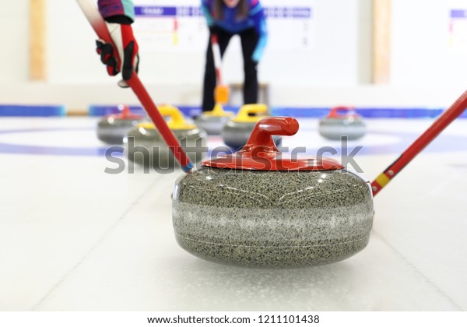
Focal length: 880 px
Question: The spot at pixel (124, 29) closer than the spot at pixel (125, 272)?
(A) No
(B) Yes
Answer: (A) No

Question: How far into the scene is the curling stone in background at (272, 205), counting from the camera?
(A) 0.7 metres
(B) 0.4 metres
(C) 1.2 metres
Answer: (C) 1.2 metres

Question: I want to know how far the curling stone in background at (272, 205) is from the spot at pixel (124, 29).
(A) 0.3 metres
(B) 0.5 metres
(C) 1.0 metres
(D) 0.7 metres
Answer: (B) 0.5 metres

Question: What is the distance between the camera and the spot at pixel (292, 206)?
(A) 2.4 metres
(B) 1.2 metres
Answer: (B) 1.2 metres

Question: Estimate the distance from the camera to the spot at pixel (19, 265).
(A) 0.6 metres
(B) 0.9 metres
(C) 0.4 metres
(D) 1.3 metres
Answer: (D) 1.3 metres

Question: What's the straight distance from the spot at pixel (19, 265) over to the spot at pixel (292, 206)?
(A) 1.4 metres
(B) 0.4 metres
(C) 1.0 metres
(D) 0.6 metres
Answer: (B) 0.4 metres

